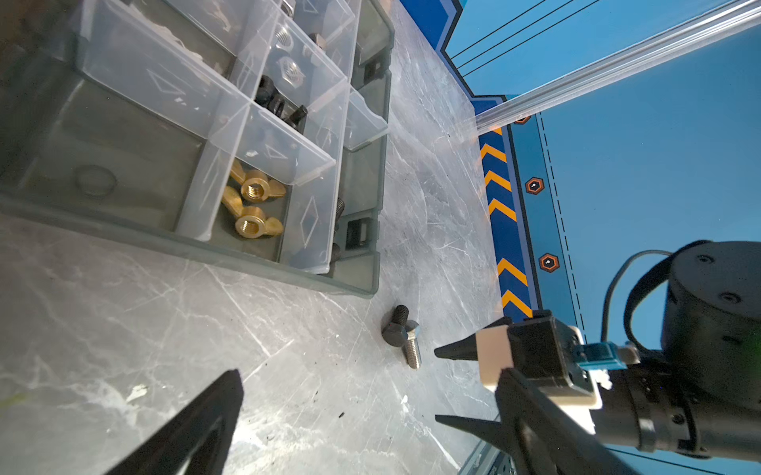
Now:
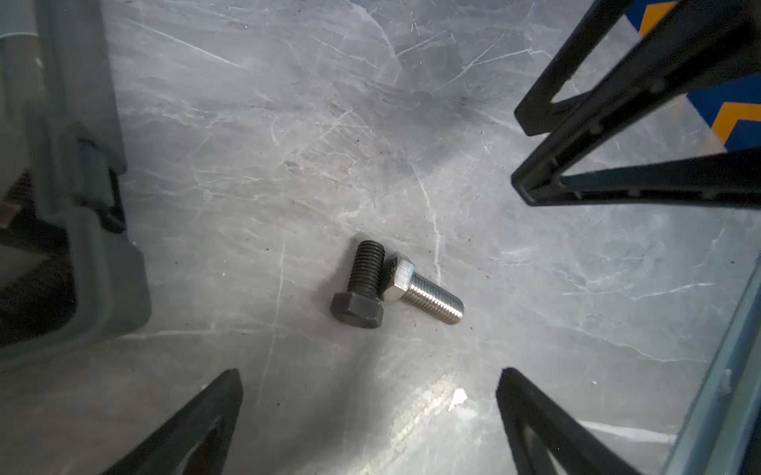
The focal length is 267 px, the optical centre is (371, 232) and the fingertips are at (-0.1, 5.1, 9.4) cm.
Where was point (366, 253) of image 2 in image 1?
[401, 309]
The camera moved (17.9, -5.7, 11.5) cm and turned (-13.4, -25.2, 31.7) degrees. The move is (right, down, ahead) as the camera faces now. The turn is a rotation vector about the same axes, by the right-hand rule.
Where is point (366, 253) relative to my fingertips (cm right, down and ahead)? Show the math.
In image 1: (401, 309)
Lens distortion: small
With the camera's turn undone = (401, 309) rotated by (13.4, 25.2, -31.7) degrees = (553, 188)
Disparity in x = 553 − 366 = 187 px
Pixels from centre = 553 − 371 = 182 px
Depth = (focal length × move right − pixels from centre × move ahead) / disparity = (267 × 17.9 − 182 × 11.5) / 187 = (4779.3 − 2093) / 187 = 2686.3 / 187 = 14.4 cm
Right of the camera = (x − centre x) × depth / focal length = (366 − 371) × 14.4 / 267 = -0.3 cm
Down from the camera = (y − centre y) × depth / focal length = (253 − 232) × 14.4 / 267 = 1.1 cm
From the fingertips = (right, down, depth) − fingertips = (-0.3, 1.1, 14.4) − (-0.1, 5.1, 9.4) = (-0.2, -4.0, 5.0) cm
Between the fingers? no
